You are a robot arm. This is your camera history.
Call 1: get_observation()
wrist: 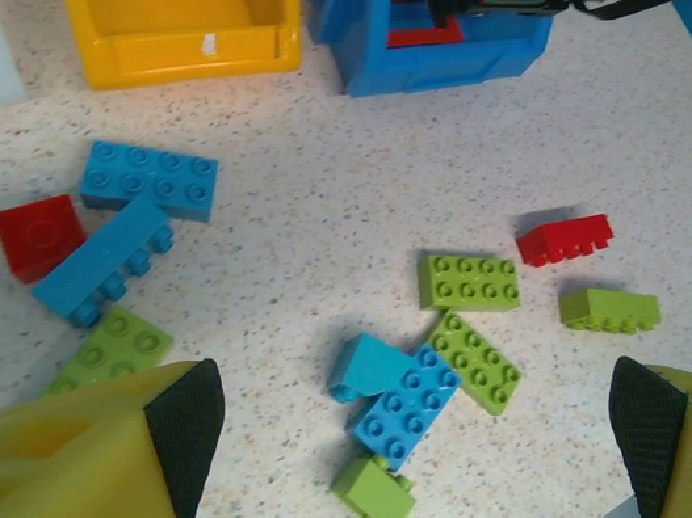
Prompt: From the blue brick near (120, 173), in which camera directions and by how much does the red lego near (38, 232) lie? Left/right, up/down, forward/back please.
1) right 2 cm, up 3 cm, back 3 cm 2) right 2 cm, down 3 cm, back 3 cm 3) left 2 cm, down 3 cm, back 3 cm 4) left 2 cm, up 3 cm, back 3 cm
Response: 3)

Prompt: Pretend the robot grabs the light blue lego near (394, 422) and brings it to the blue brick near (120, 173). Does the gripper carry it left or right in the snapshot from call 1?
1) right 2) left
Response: 2)

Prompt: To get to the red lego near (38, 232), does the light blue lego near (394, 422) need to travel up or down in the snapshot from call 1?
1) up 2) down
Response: 1)

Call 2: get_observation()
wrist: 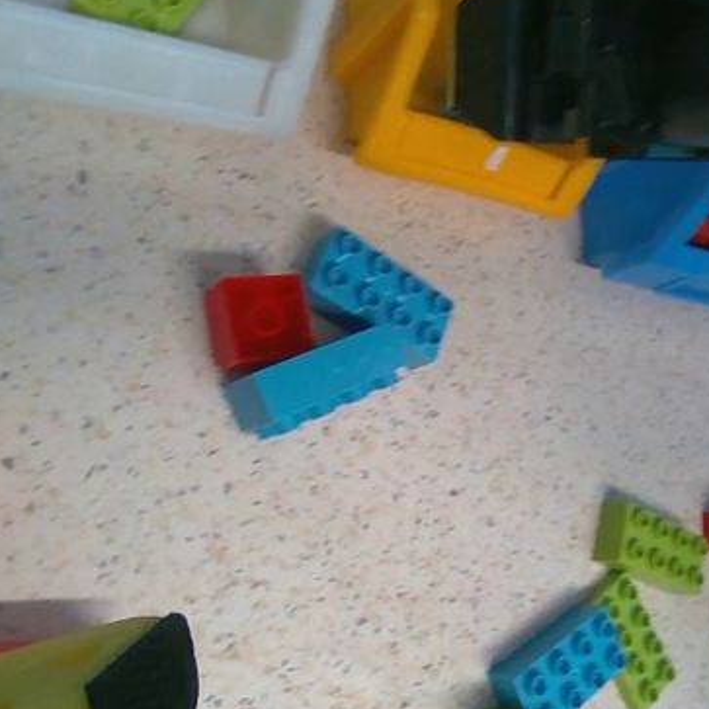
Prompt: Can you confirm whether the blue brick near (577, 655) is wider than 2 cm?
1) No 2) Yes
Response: 2)

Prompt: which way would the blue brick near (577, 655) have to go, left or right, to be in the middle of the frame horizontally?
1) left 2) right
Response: 1)

